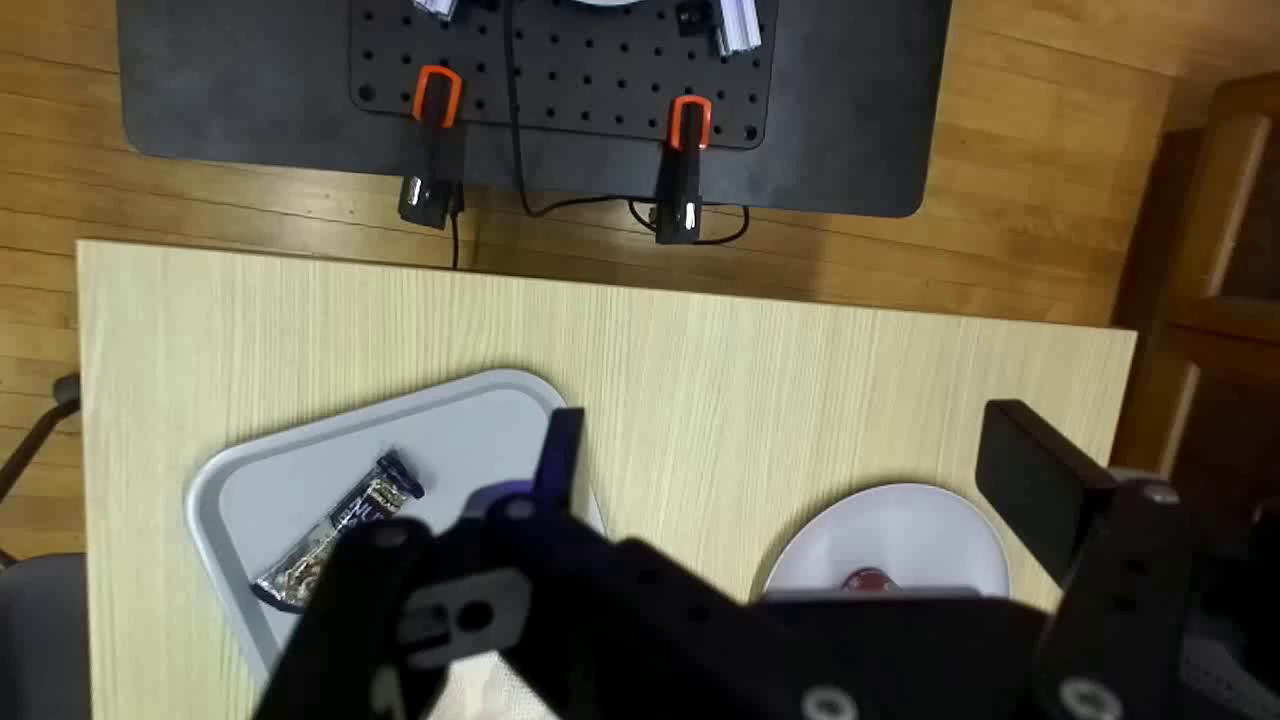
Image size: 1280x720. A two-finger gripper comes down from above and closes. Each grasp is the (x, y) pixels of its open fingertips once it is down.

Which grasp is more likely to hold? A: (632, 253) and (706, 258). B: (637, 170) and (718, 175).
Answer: B

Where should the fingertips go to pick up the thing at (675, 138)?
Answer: [[651, 164], [707, 175]]

